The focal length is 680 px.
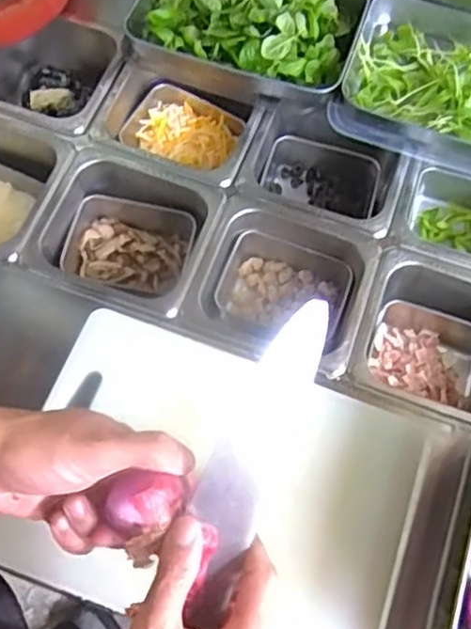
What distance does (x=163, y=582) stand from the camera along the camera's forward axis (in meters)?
0.382

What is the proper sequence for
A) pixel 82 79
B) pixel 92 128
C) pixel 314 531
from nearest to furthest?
pixel 314 531 < pixel 92 128 < pixel 82 79

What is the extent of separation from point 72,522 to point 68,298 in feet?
1.077

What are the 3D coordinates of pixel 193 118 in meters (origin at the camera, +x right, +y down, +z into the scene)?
(-0.053, -0.246, 0.845)

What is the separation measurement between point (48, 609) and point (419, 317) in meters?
0.962

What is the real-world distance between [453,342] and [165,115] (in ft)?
1.471

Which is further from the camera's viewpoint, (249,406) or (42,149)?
(42,149)

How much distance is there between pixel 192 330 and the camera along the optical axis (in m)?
0.679

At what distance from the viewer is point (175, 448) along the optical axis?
15.84 inches

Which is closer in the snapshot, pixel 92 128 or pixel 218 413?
pixel 218 413

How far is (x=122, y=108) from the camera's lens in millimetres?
814

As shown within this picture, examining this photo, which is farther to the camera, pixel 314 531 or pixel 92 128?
pixel 92 128

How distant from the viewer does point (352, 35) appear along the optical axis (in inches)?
30.34

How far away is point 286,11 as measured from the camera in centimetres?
76.8

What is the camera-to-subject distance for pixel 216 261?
0.736 metres

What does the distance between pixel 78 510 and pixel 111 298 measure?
1.029 ft

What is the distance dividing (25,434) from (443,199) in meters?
0.634

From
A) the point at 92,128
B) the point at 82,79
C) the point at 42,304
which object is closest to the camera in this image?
the point at 42,304

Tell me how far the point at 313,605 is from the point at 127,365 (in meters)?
0.276

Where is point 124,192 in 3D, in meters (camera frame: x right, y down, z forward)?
(-0.127, -0.140, 0.776)

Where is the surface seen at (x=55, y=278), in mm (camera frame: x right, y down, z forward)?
(-186, -37, 706)

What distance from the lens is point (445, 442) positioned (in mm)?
639

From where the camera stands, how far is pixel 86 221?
79.6 centimetres
